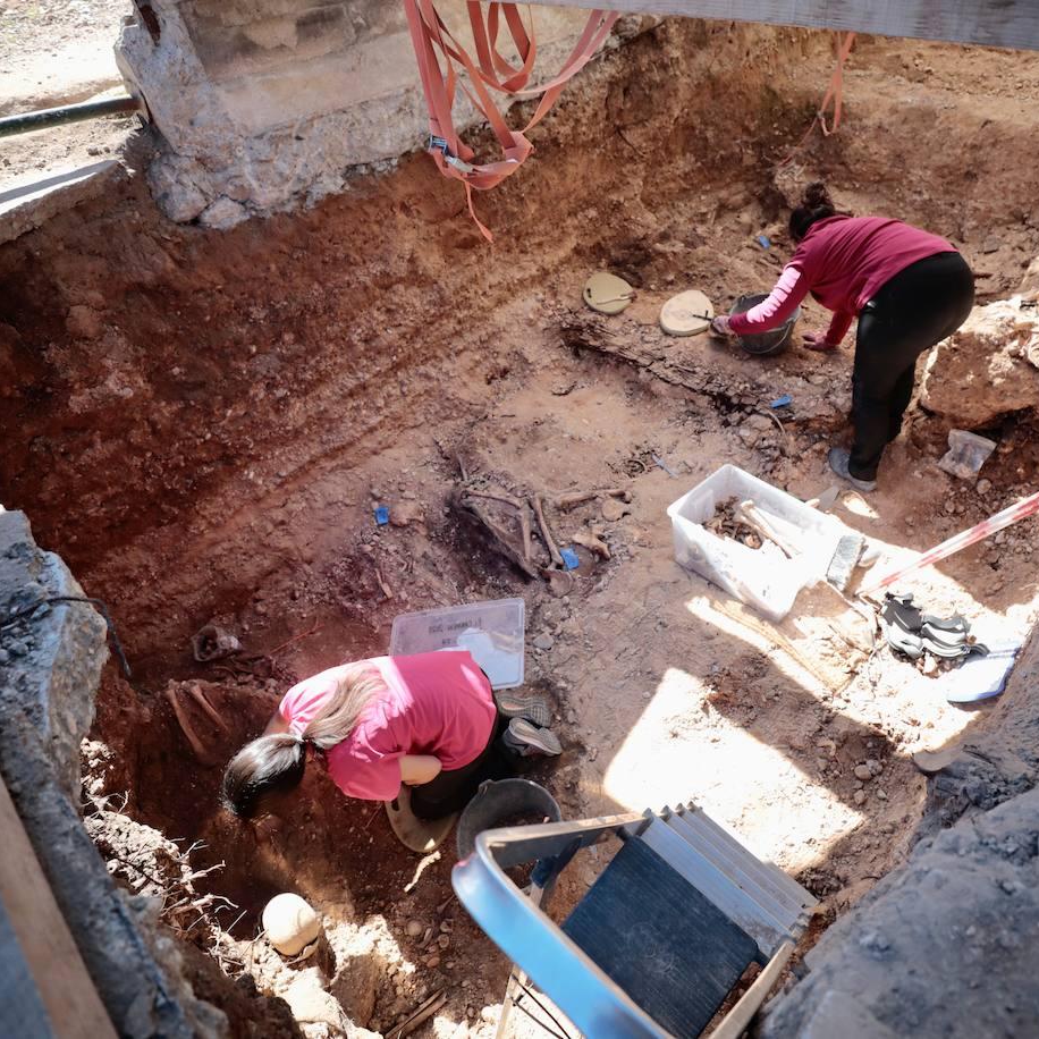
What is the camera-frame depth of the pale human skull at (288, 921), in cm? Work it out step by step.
Edges: (291, 893), (291, 957)
Real size across the line of sight ≈ 24.6 cm
Size in pixels = 957 - 893 = 64 px
Focal length ≈ 770 px
Distance = focal length · real size / size in pixels = 770 · 24.6 / 64 = 296.0 cm
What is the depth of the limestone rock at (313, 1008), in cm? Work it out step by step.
Edges: (297, 979), (335, 1038)
Real size across the line of sight ≈ 25.8 cm
Size in pixels = √((335 - 297)² + (1038 - 979)²) = 70 px
Distance = focal length · real size / size in pixels = 770 · 25.8 / 70 = 283.8 cm
